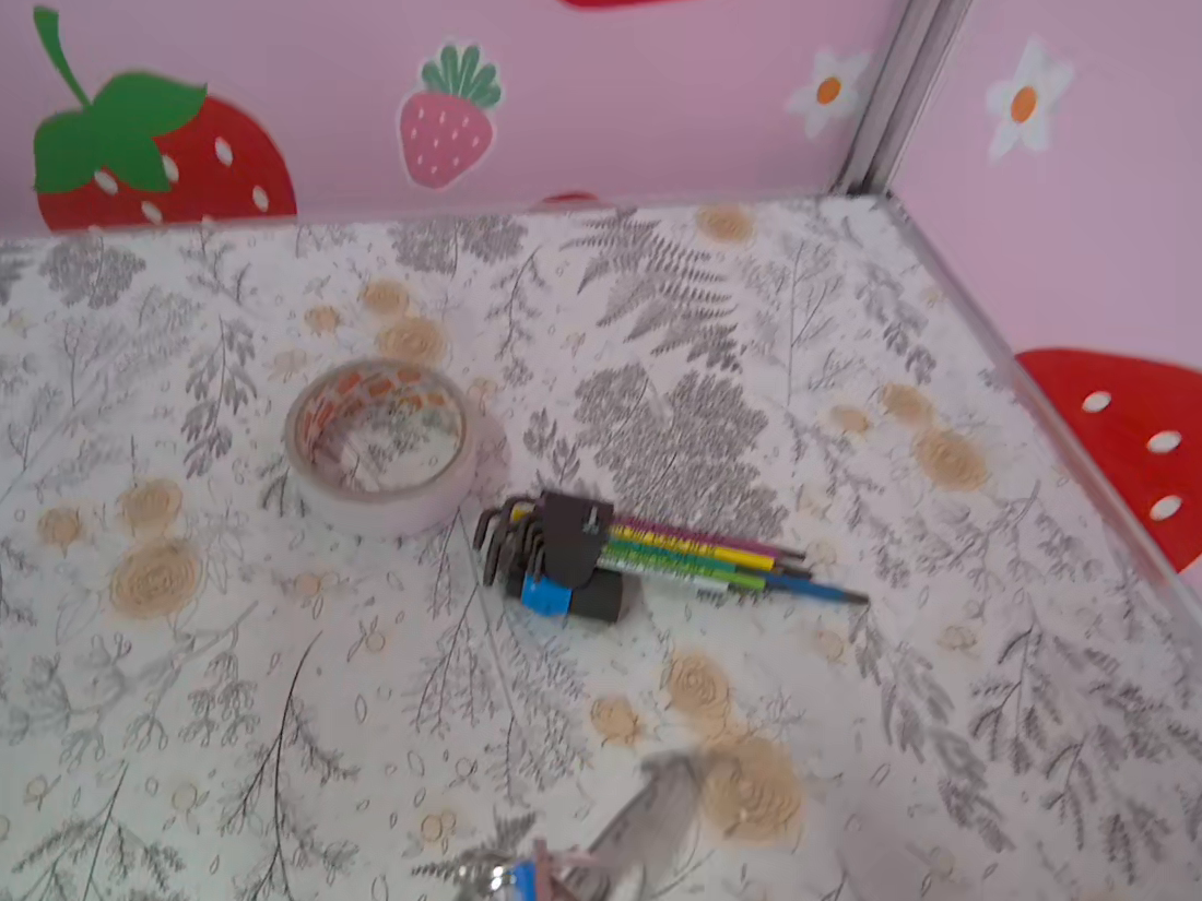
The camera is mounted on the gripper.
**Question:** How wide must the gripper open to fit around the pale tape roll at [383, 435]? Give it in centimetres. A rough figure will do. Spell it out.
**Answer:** Nine centimetres

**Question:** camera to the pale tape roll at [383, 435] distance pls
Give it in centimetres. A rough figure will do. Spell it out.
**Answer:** Thirty-six centimetres

